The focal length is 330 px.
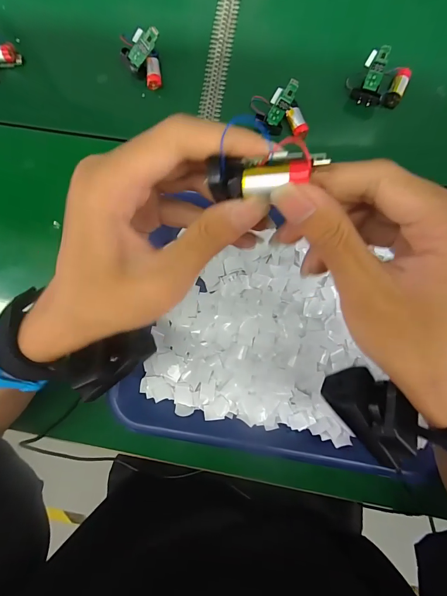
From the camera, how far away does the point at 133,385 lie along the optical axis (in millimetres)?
344

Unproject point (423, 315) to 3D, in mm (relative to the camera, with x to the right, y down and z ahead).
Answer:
(83, 7, 135)

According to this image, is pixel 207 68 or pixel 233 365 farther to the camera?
pixel 207 68

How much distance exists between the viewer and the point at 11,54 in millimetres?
384

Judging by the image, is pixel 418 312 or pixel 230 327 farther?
pixel 230 327

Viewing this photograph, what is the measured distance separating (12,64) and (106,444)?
1.482ft

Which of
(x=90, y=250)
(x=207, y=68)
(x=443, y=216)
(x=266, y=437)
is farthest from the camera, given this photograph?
(x=207, y=68)

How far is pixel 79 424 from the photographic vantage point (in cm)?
33.5

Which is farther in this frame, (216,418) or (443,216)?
(216,418)

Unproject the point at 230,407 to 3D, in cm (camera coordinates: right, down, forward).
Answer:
(0.7, 11.2, 33.6)

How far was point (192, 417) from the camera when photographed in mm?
330

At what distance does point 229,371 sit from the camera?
34.1 cm

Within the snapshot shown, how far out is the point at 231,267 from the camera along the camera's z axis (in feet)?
1.16

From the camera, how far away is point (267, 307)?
346mm

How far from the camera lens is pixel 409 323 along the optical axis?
0.14 meters

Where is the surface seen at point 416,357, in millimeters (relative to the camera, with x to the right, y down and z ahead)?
(87, 27, 148)

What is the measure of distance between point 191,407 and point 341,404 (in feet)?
0.58

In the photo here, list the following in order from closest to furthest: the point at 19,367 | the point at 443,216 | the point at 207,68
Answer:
the point at 443,216 → the point at 19,367 → the point at 207,68

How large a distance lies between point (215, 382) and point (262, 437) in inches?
2.80

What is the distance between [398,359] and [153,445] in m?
0.28

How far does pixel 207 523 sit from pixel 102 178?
346mm

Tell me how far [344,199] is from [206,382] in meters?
0.24

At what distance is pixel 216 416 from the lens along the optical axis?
1.090 ft
